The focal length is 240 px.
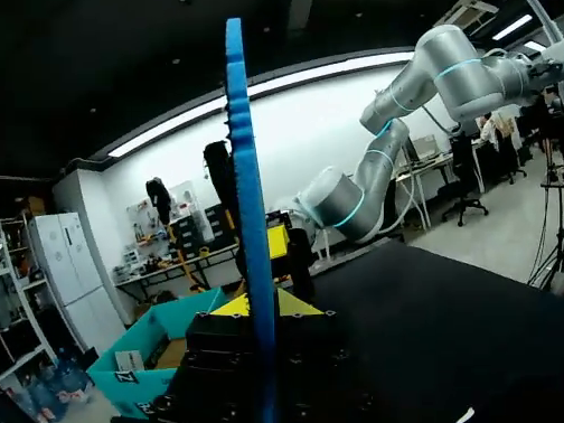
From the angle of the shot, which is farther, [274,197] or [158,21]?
[274,197]

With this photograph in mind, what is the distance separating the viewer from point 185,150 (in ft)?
10.16

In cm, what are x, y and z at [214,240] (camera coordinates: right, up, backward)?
(-82.8, -35.6, -281.3)

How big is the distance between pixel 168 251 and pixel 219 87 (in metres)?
2.33

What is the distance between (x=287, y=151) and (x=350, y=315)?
277.2 cm

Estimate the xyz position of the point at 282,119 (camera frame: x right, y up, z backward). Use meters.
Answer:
(0.015, 1.278, -3.109)

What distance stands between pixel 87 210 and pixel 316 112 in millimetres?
3579

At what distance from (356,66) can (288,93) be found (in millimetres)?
1150

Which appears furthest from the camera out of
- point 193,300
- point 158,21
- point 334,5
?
point 334,5

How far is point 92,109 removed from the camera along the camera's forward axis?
2.41 meters

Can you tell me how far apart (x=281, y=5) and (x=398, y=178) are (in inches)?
101.99

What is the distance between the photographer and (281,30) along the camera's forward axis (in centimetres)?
246.9

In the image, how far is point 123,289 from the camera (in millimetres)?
2745

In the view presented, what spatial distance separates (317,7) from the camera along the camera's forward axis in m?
2.29

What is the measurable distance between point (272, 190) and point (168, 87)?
6.818ft

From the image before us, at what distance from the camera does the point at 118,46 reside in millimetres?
1675

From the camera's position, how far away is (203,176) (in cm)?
311.2

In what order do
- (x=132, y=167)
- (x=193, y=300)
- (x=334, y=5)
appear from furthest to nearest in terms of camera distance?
1. (x=132, y=167)
2. (x=334, y=5)
3. (x=193, y=300)

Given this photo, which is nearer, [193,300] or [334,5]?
[193,300]

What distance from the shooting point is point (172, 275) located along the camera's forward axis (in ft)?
10.49

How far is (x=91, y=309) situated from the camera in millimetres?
2033

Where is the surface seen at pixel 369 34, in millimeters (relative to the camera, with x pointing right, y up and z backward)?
(1414, 2729, -2729)

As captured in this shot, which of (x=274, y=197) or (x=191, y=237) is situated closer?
(x=191, y=237)
